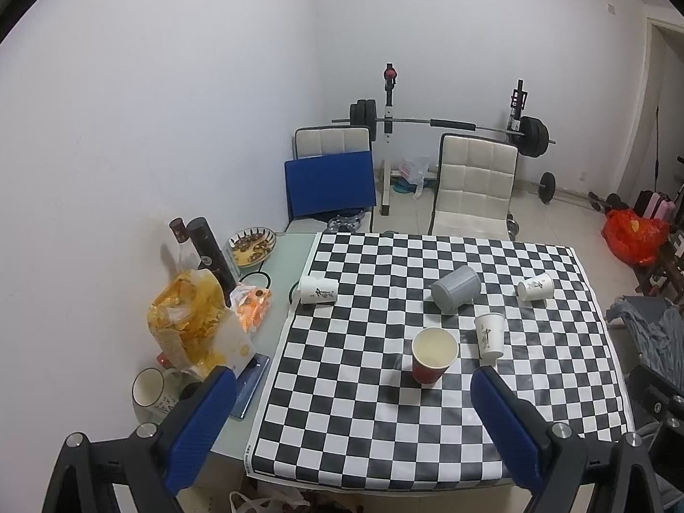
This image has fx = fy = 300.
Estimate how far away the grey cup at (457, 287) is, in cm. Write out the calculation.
True size ≈ 12.3 cm
Edges: (436, 304), (476, 273)
Size in the image = √((476 - 436)² + (304 - 273)²) = 51 px
Depth = focal length · true size / size in the image = 300 · 12.3 / 51 = 72.4 cm
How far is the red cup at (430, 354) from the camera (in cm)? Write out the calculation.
True size ≈ 8.3 cm
Edges: (413, 339), (447, 369)
Size in the image = √((447 - 413)² + (369 - 339)²) = 45 px
Depth = focal length · true size / size in the image = 300 · 8.3 / 45 = 55.3 cm
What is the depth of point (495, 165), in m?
1.273
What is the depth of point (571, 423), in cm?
46.7
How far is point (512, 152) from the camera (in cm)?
120.0
